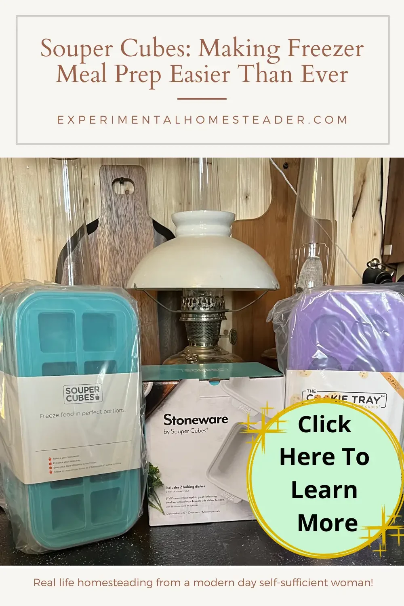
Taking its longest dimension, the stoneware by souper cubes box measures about 21.5 cm.
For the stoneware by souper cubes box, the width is 13.9 cm.
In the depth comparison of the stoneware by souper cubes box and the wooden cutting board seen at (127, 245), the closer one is the stoneware by souper cubes box.
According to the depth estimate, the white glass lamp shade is 92.3 cm from the camera.
